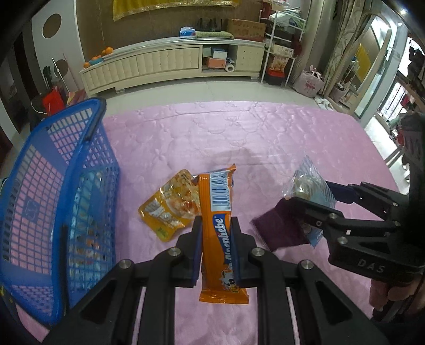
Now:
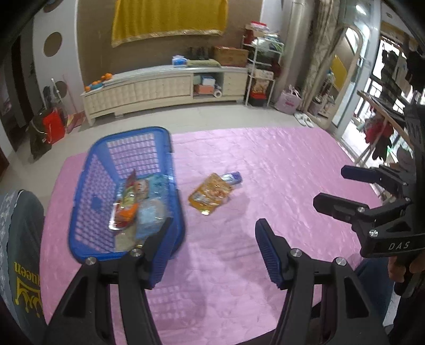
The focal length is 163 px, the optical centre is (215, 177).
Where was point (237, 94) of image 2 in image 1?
[252, 69]
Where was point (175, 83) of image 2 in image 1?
[182, 55]
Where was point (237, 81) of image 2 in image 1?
[252, 56]
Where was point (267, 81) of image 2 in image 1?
[286, 58]
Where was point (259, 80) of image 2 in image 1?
[277, 56]
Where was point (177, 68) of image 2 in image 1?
[184, 39]
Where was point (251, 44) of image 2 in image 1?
[269, 18]
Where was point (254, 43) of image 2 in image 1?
[272, 16]
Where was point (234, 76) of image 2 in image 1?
[249, 50]
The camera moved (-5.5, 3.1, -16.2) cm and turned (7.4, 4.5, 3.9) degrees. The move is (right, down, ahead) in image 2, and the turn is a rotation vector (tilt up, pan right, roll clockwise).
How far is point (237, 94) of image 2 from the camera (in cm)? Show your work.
Same point in image 1: (252, 69)
Lens distortion: too large to triangulate
Estimated depth ≈ 159.4 cm
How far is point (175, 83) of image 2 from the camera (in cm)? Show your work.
Same point in image 1: (182, 55)
Lens distortion: too large to triangulate
Estimated depth ≈ 131.2 cm
